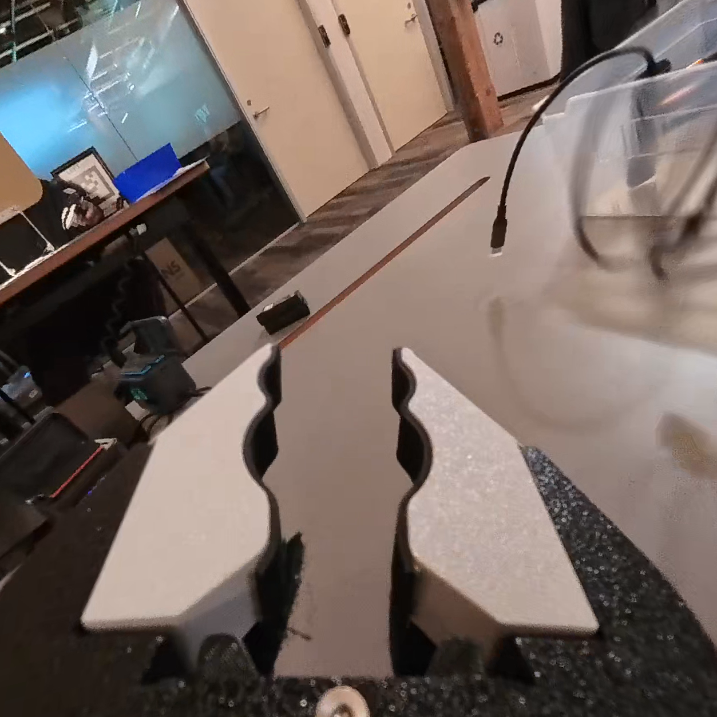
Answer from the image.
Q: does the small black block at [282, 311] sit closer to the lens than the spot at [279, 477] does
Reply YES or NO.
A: NO.
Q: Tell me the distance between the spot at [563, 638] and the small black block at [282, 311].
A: Roughly 0.51 meters.
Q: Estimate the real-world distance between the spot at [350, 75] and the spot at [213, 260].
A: Roughly 3.13 meters.
